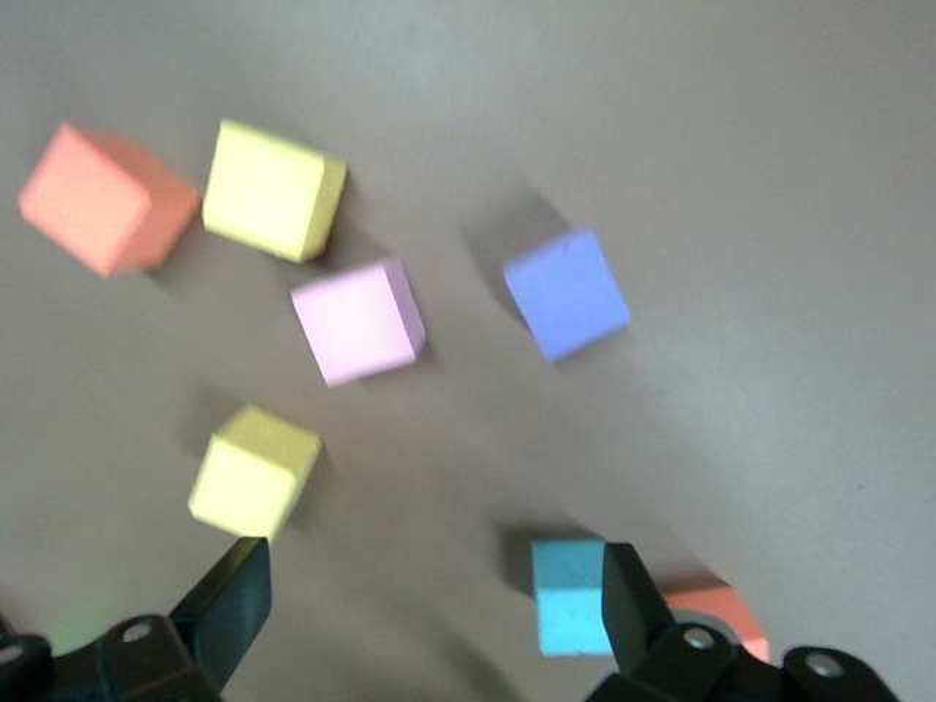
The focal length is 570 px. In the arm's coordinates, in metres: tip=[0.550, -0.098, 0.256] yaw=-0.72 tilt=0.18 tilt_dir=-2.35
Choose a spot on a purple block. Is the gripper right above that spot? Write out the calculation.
Purple block: at (359, 315)
Spot straight below the gripper: (461, 348)
Error right in the image ≈ -0.061 m
Error up in the image ≈ 0.038 m
Image right, in the arm's axes = (cos(yaw), sin(yaw)) = (cos(-0.72), sin(-0.72)) = (0.752, -0.659)
Image up, in the arm's axes = (-sin(yaw), cos(yaw)) = (0.659, 0.752)
Move = error right * image right + error up * image up = -0.061 * (0.752, -0.659) + 0.038 * (0.659, 0.752) = (-0.021, 0.069) m
Target = tip + move = (0.550, -0.098) + (-0.021, 0.069) = (0.529, -0.029) m
Distance to move = sqrt((-0.021)^2 + 0.069^2) = 0.072 m
Lined up (within 0.02 m)? 0.072 >= 0.02, so no
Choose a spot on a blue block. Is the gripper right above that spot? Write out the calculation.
Blue block: at (563, 288)
Spot straight below the gripper: (461, 348)
Error right in the image ≈ 0.064 m
Error up in the image ≈ 0.052 m
Image right, in the arm's axes = (cos(yaw), sin(yaw)) = (cos(-0.72), sin(-0.72)) = (0.752, -0.659)
Image up, in the arm's axes = (-sin(yaw), cos(yaw)) = (0.659, 0.752)
Move = error right * image right + error up * image up = 0.064 * (0.752, -0.659) + 0.052 * (0.659, 0.752) = (0.082, -0.003) m
Target = tip + move = (0.550, -0.098) + (0.082, -0.003) = (0.632, -0.101) m
Distance to move = sqrt(0.082^2 + (-0.003)^2) = 0.082 m
Lined up (within 0.02 m)? 0.082 >= 0.02, so no
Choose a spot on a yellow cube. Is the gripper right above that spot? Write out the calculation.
Yellow cube: at (274, 189)
Spot straight below the gripper: (461, 348)
Error right in the image ≈ -0.106 m
Error up in the image ≈ 0.115 m
Image right, in the arm's axes = (cos(yaw), sin(yaw)) = (cos(-0.72), sin(-0.72)) = (0.752, -0.659)
Image up, in the arm's axes = (-sin(yaw), cos(yaw)) = (0.659, 0.752)
Move = error right * image right + error up * image up = -0.106 * (0.752, -0.659) + 0.115 * (0.659, 0.752) = (-0.004, 0.156) m
Target = tip + move = (0.550, -0.098) + (-0.004, 0.156) = (0.546, 0.058) m
Distance to move = sqrt((-0.004)^2 + 0.156^2) = 0.156 m
Lined up (within 0.02 m)? 0.156 >= 0.02, so no
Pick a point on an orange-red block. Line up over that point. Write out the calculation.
Orange-red block: at (98, 193)
Spot straight below the gripper: (461, 348)
Error right in the image ≈ -0.211 m
Error up in the image ≈ 0.114 m
Image right, in the arm's axes = (cos(yaw), sin(yaw)) = (cos(-0.72), sin(-0.72)) = (0.752, -0.659)
Image up, in the arm's axes = (-sin(yaw), cos(yaw)) = (0.659, 0.752)
Move = error right * image right + error up * image up = -0.211 * (0.752, -0.659) + 0.114 * (0.659, 0.752) = (-0.084, 0.225) m
Target = tip + move = (0.550, -0.098) + (-0.084, 0.225) = (0.466, 0.127) m
Distance to move = sqrt((-0.084)^2 + 0.225^2) = 0.240 m
Already lined up (within 0.02 m)? 0.240 >= 0.02, so no
